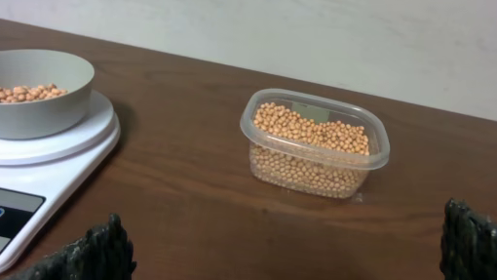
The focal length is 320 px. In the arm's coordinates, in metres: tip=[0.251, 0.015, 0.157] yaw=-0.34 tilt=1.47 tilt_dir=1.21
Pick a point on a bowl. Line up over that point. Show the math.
Bowl: pixel (27, 120)
Where the gripper would land: below the picture
Gap right in the picture: about -0.205 m
Gap up in the picture: about 0.176 m
Picture right, in the arm's axes = (cos(yaw), sin(yaw)) = (cos(-0.34), sin(-0.34)) = (0.943, -0.333)
Picture up, in the arm's axes = (-sin(yaw), cos(yaw)) = (0.333, 0.943)
Move = gap right * picture right + gap up * picture up = -0.205 * (0.943, -0.333) + 0.176 * (0.333, 0.943) = (-0.135, 0.234) m
New position = tip + move = (0.251, 0.015) + (-0.135, 0.234) = (0.116, 0.249) m
Length of the move = sqrt((-0.135)^2 + 0.234^2) = 0.270 m
Already lined up (within 0.02 m)? 0.270 >= 0.02, so no
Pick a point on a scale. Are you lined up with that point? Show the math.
Scale: pixel (27, 174)
Where the gripper would land: below the picture
Gap right in the picture: about -0.201 m
Gap up in the picture: about 0.156 m
Picture right, in the arm's axes = (cos(yaw), sin(yaw)) = (cos(-0.34), sin(-0.34)) = (0.943, -0.333)
Picture up, in the arm's axes = (-sin(yaw), cos(yaw)) = (0.333, 0.943)
Move = gap right * picture right + gap up * picture up = -0.201 * (0.943, -0.333) + 0.156 * (0.333, 0.943) = (-0.138, 0.214) m
New position = tip + move = (0.251, 0.015) + (-0.138, 0.214) = (0.113, 0.229) m
Length of the move = sqrt((-0.138)^2 + 0.214^2) = 0.255 m
Lined up (within 0.02 m)? 0.255 >= 0.02, so no
